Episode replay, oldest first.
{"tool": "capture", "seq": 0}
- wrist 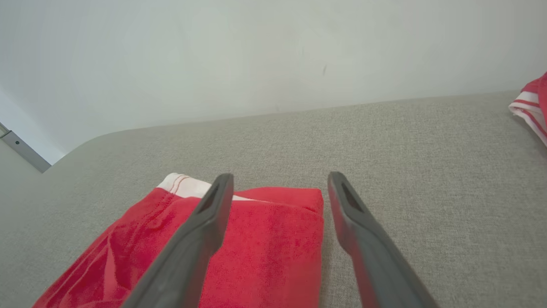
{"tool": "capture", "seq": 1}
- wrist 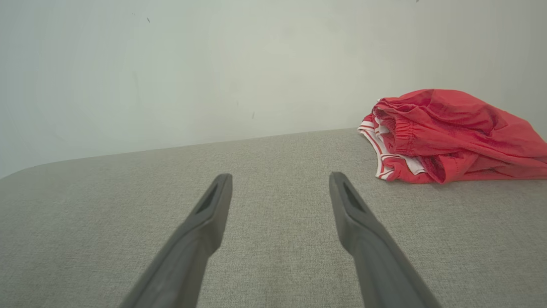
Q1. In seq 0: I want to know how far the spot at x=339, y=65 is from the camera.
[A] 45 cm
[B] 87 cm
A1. [A] 45 cm

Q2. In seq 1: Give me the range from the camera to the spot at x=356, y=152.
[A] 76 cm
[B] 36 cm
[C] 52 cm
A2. [B] 36 cm

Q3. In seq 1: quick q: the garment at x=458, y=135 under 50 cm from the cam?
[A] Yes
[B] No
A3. [A] Yes

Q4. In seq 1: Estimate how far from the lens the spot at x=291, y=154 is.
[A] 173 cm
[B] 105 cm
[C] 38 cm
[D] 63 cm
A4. [C] 38 cm

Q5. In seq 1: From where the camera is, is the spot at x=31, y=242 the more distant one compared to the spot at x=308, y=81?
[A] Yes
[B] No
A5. [B] No

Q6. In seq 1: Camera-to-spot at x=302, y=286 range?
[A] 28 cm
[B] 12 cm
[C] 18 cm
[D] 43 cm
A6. [C] 18 cm

